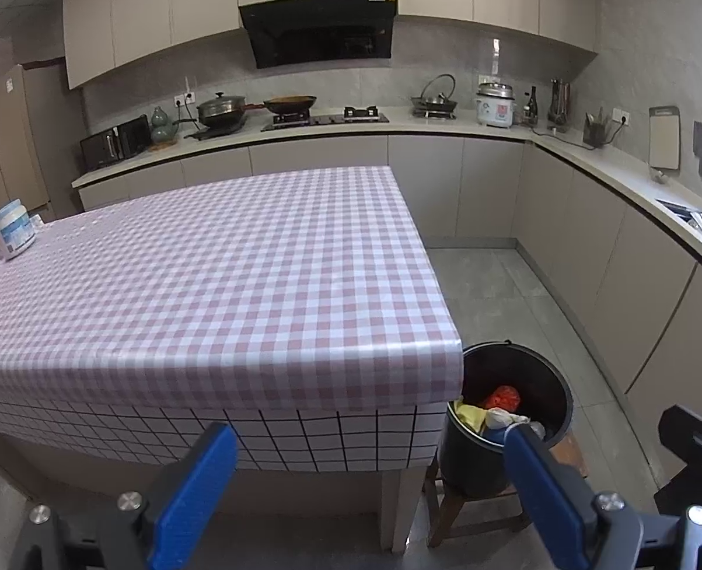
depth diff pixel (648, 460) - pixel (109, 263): 0.34 m
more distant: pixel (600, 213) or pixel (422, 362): Pixel (600, 213)
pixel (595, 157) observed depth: 1.46 m
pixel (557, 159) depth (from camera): 1.57 m
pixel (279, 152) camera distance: 1.91 m
